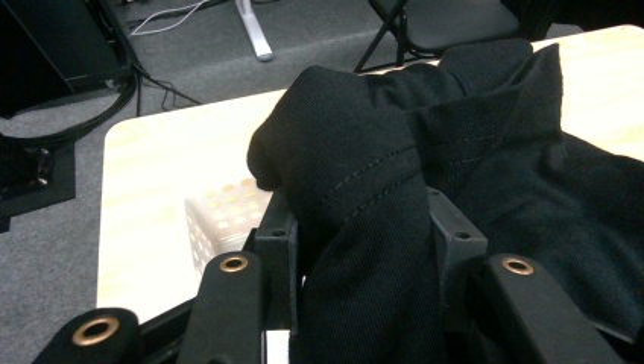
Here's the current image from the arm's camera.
Tell me the distance between the pale table located at 152,167 and the point at 94,32. Reply in plain English.
Looks like 116.4 cm.
Between the black cloth located at 380,228 and the basket located at 220,220, what's the distance? Reply in plain English.
I get 23.6 cm.
Please report the distance between the lens and the black cloth located at 380,228. Reply in plain English.
7.2 cm from the camera.
